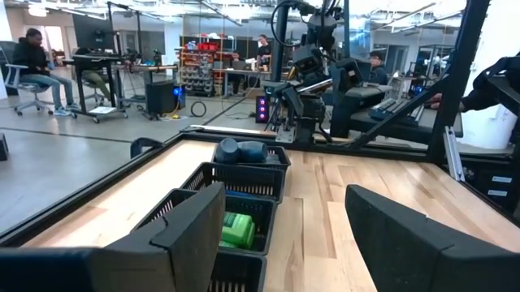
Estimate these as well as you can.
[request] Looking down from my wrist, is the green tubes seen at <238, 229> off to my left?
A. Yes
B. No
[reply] A
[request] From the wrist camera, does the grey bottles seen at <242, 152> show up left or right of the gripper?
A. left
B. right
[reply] A
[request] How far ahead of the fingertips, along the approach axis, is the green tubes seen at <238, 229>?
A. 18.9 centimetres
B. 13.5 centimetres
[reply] B
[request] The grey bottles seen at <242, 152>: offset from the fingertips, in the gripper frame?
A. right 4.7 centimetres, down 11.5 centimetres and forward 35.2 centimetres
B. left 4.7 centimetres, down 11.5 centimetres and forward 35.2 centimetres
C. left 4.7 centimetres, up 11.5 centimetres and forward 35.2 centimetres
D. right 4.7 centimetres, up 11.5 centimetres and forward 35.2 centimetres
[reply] B
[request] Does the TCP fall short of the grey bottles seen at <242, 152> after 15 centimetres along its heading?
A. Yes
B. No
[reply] A
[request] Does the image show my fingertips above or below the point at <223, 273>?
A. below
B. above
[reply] B
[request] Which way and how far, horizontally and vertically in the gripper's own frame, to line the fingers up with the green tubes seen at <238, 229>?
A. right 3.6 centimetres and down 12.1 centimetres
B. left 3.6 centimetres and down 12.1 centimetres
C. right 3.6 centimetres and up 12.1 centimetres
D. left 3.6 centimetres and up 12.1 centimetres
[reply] B
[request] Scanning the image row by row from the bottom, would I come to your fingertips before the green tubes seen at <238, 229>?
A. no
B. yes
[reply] A
